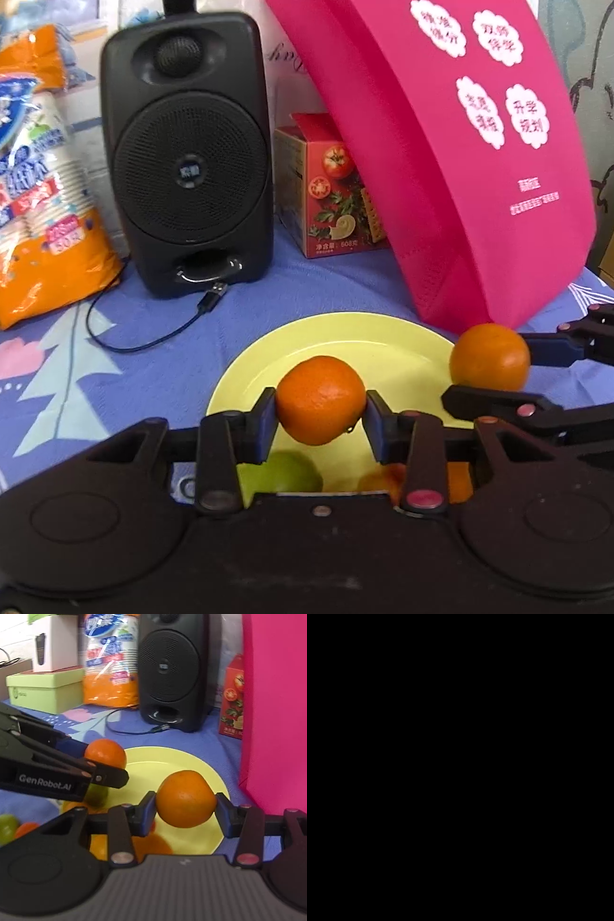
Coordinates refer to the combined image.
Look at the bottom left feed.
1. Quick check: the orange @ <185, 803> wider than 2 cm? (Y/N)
Y.
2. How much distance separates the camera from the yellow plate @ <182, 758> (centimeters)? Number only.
27.6
